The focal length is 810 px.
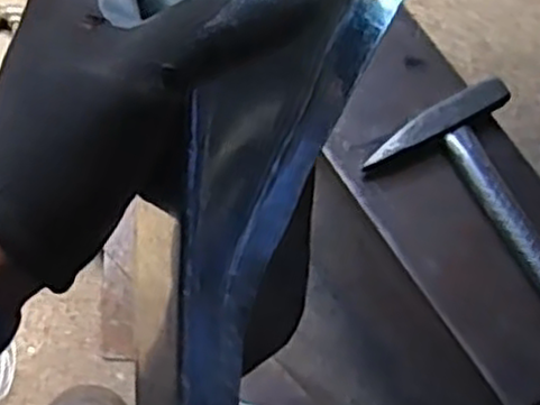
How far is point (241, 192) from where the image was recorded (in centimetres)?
30.5

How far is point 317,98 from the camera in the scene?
0.288m

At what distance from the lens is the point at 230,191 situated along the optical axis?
0.305 m

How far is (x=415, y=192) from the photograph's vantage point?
1.955 ft

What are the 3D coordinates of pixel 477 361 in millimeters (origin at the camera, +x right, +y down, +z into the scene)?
(144, 112, 566)

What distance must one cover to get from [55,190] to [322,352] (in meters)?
0.586

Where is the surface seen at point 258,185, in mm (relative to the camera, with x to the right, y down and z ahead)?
(-5, -6, 303)

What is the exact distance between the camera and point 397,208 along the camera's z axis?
594 millimetres

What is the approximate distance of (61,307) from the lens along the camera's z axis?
0.820 m

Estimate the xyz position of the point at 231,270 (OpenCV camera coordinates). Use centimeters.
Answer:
(-1.6, 2.8, 31.8)

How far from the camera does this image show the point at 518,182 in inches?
23.41

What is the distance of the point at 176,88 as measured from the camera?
251 millimetres

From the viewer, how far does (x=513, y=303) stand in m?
0.567
